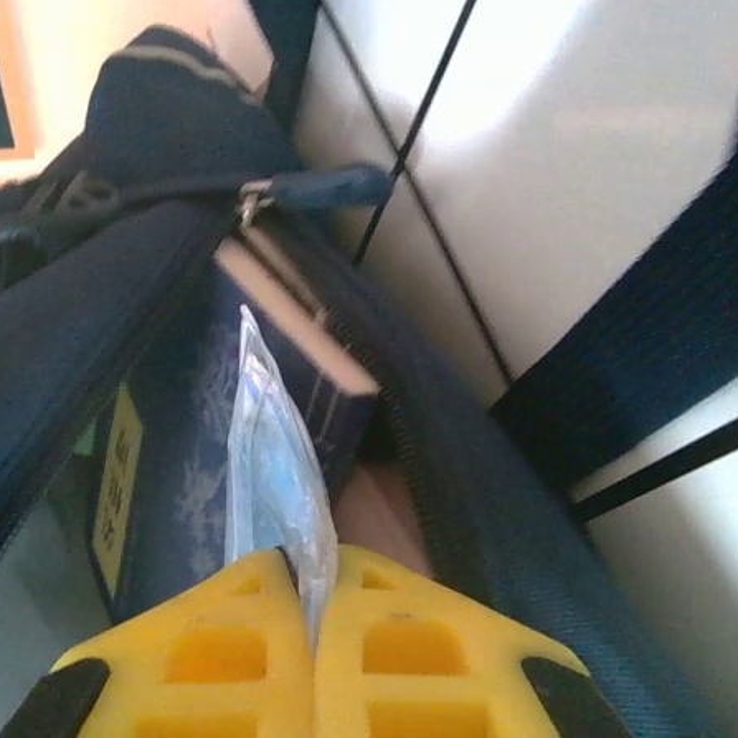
Would the navy booklet at (175, 441) survive a crop that discards the right half of the image? Answer: yes
If the wrist camera were rolled a full turn about its viewing axis before the shot, which side of the navy booklet at (175, 441) would the loose strap at (695, 326) appear on, right or left? Answer: right
If the robot was trying to centre the loose strap at (695, 326), did its aim overshoot to the left? Answer: yes
Would the camera flash's light be weaker by the time it reached the loose strap at (695, 326) than at the navy booklet at (175, 441)? Answer: no
